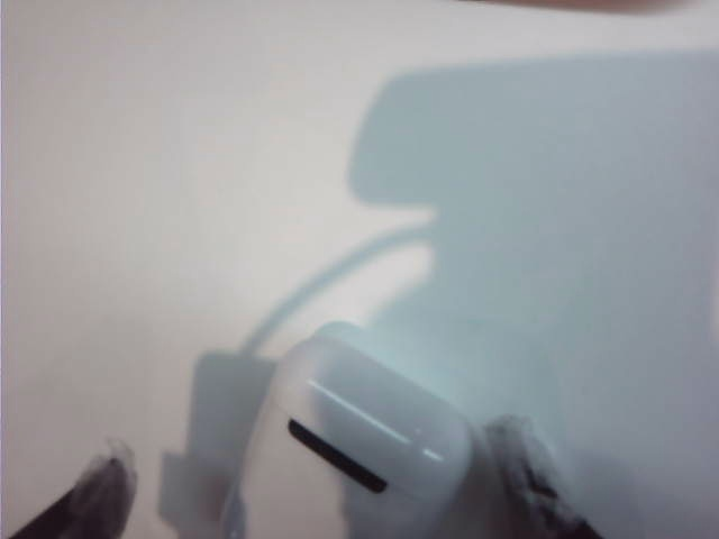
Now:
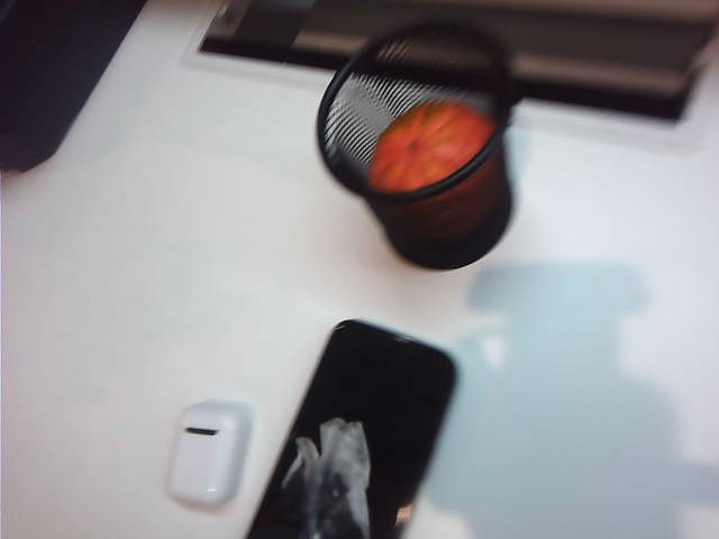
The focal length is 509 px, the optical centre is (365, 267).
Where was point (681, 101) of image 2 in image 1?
out of view
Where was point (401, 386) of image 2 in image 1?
out of view
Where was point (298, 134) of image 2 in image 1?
out of view
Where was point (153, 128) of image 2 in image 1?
out of view
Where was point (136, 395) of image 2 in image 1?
out of view
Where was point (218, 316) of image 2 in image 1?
out of view
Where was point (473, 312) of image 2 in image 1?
out of view
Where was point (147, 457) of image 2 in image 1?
out of view
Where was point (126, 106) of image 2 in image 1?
out of view
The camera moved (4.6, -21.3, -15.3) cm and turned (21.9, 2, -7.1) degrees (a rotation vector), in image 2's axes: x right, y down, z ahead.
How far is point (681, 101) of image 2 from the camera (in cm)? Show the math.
Match in image 1: out of view, so can't triangulate
Depth by eye: about 29.5 cm
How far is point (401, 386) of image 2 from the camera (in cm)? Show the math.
Match in image 1: out of view, so can't triangulate
Depth by eye: about 28.6 cm
